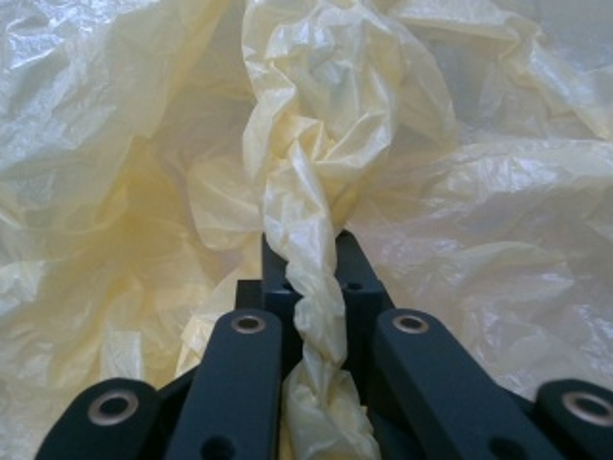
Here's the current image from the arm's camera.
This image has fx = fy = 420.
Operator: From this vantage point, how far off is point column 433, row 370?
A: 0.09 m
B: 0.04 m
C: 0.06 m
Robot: C
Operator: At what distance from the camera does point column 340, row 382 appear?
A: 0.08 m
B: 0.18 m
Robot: A
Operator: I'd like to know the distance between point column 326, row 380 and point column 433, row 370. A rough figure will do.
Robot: 0.02 m
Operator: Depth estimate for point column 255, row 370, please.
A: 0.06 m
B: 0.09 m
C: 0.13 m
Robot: A
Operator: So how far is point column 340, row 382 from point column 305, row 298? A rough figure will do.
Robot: 0.02 m
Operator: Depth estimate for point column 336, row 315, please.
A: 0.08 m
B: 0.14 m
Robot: A
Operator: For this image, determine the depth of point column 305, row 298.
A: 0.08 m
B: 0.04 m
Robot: A
